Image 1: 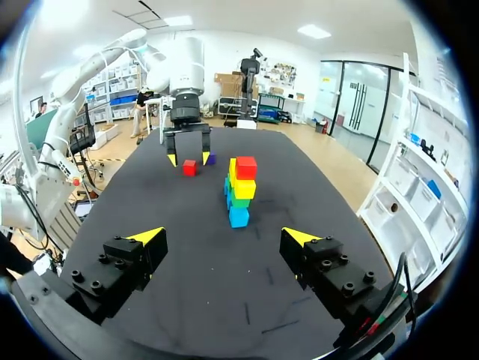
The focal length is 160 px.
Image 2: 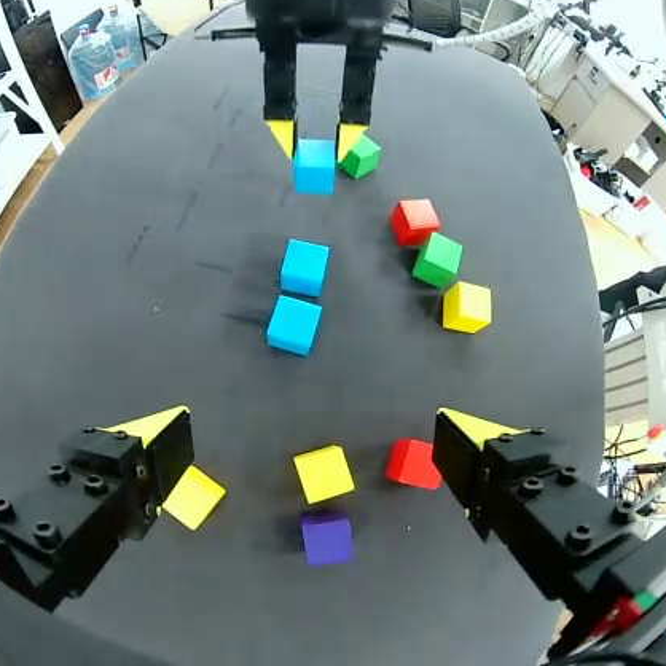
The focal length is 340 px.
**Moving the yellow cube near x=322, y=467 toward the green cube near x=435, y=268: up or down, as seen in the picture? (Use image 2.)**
up

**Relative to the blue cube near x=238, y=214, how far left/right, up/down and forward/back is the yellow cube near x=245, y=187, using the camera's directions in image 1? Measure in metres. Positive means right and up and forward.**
0.010, 0.049, -0.019

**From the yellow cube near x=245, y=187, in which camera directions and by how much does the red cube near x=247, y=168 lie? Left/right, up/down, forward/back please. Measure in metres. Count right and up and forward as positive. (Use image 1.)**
0.003, 0.032, -0.007

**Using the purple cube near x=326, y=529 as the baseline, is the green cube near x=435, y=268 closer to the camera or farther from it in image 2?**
farther

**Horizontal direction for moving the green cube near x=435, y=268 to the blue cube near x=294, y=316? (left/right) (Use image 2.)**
left

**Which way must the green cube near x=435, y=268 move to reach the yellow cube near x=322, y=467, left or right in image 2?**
left

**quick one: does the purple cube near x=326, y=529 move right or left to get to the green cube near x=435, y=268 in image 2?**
right

